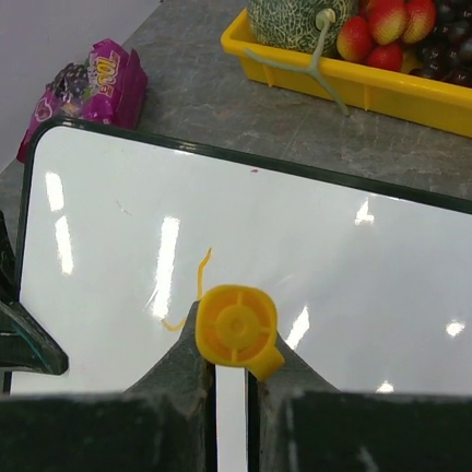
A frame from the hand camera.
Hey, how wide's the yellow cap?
1.5 cm

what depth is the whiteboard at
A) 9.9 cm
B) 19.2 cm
B

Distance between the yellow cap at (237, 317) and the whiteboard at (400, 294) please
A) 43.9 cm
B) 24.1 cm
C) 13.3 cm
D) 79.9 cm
C

